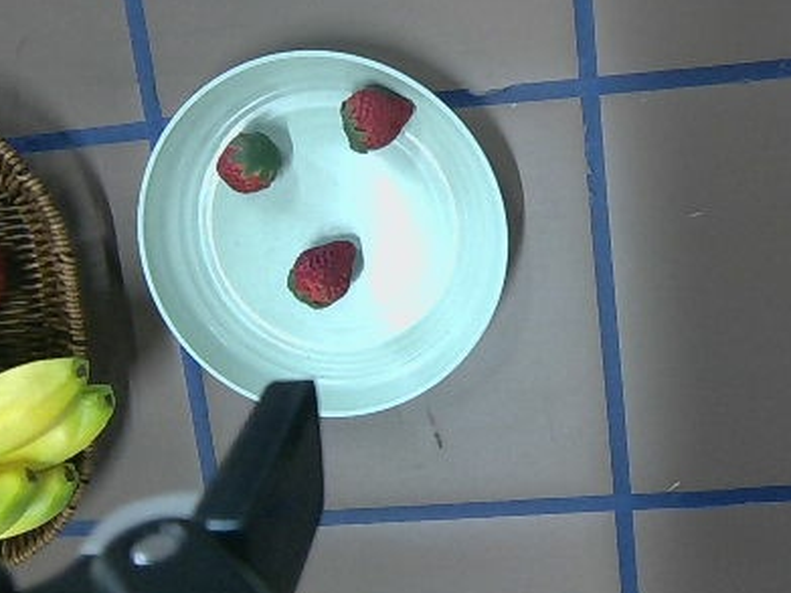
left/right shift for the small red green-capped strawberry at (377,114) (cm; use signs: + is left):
+9.7
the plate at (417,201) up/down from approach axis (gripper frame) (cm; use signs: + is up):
-5.1
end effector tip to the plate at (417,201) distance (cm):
35.5
